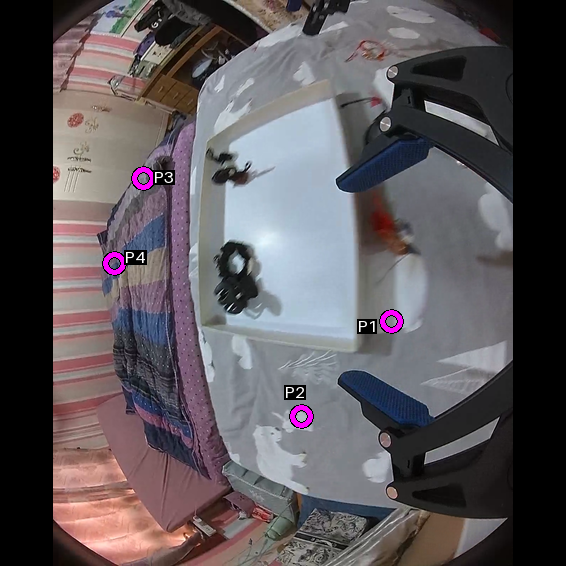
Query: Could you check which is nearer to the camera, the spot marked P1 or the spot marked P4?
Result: The spot marked P1
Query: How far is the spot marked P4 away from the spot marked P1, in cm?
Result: 210.1 centimeters
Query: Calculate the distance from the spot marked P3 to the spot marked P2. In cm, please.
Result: 145.0 centimeters
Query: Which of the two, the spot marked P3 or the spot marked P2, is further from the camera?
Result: The spot marked P3
